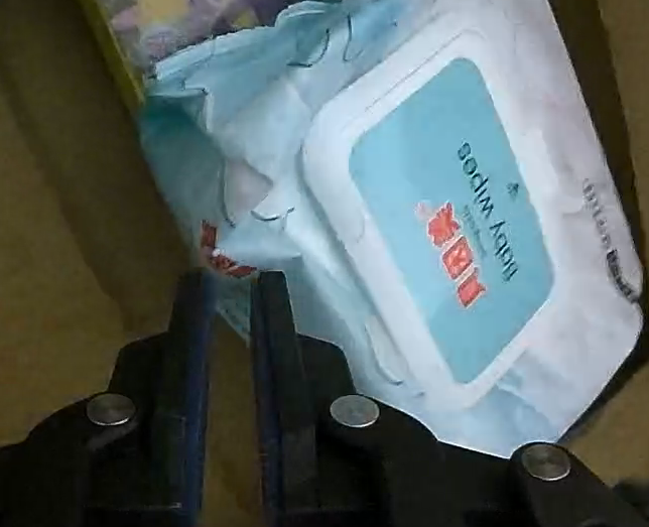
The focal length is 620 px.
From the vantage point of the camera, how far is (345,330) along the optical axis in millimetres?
133

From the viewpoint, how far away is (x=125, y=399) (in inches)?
3.15

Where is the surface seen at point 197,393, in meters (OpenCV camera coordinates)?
(-0.017, 0.018, 0.083)

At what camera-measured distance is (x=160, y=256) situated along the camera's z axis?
0.17m

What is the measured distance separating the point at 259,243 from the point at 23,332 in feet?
0.26

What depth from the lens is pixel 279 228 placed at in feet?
0.40

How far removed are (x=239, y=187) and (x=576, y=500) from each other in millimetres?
81

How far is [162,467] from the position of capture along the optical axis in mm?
72

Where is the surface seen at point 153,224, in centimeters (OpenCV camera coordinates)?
(-4.6, -1.0, 16.4)

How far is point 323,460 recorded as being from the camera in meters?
0.08

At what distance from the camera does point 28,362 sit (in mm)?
156

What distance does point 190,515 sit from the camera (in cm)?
6.8

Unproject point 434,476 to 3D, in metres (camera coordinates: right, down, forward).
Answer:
(0.013, 0.025, 0.069)

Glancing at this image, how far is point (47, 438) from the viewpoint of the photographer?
70mm
